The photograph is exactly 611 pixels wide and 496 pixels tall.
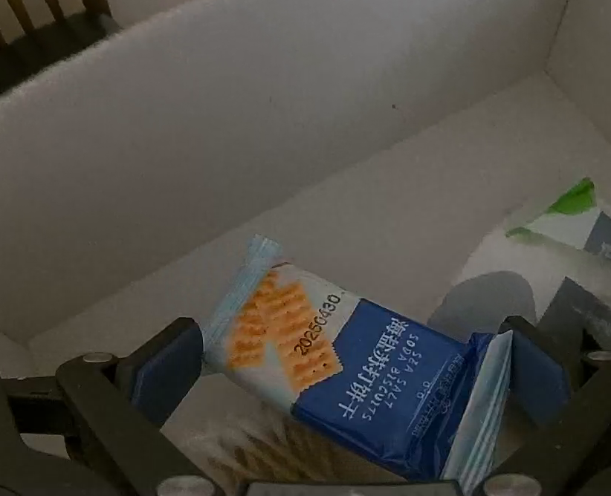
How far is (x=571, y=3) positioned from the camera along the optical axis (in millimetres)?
207

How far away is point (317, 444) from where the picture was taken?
0.168m

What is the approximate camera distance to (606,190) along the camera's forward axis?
0.224 meters

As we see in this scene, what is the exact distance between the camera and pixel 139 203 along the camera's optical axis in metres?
0.180

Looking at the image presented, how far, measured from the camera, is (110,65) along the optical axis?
132 mm

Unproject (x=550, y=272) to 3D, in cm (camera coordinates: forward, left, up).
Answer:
(16.8, -7.9, -0.9)

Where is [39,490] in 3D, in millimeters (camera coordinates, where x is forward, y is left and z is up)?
(59, 33, -31)

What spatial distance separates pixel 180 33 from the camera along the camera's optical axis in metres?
0.135

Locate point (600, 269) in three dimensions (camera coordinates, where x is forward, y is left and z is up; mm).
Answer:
(163, -95, -9)

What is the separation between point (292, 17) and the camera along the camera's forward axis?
150 millimetres

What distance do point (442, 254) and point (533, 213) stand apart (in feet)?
0.145

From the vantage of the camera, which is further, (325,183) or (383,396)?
(325,183)

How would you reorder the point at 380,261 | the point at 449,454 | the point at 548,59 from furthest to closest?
the point at 548,59 > the point at 380,261 > the point at 449,454

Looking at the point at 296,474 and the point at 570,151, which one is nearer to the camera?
the point at 296,474

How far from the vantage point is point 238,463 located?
17.0 centimetres

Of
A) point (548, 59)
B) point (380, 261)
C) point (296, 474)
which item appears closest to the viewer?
point (296, 474)

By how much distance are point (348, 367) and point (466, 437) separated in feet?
0.123

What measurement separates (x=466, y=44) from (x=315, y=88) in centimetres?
6.9

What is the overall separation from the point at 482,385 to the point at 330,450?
0.065 metres

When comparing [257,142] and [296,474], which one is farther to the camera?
[257,142]

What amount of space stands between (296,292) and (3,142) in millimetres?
92

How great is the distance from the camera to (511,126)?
241mm
